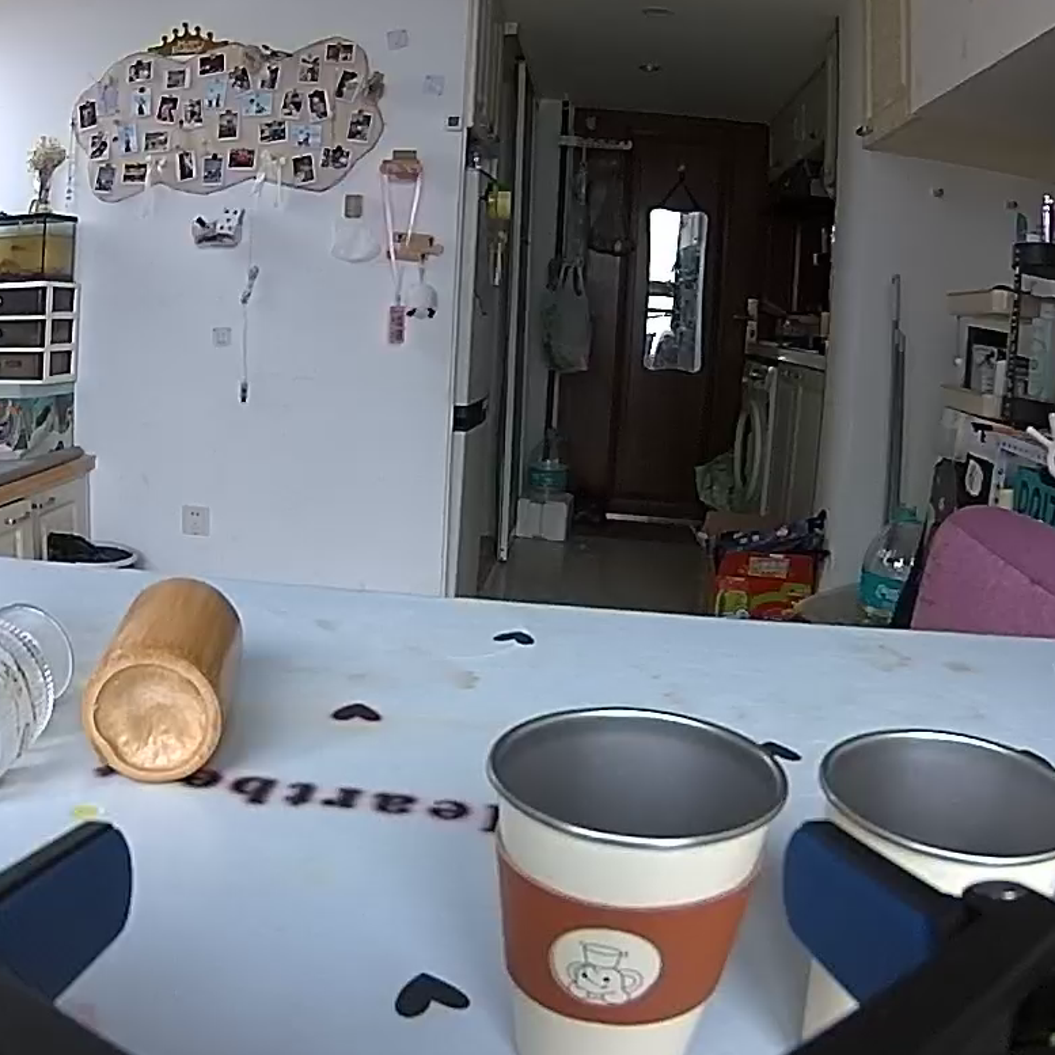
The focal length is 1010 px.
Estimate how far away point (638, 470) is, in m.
4.507
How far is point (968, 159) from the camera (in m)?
2.029
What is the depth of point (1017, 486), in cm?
140.8
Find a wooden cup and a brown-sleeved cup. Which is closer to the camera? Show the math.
Wooden cup: at (154, 701), depth ≈ 44.8 cm
Brown-sleeved cup: at (644, 903), depth ≈ 23.8 cm
Comparison: 23.8 < 44.8
Answer: brown-sleeved cup
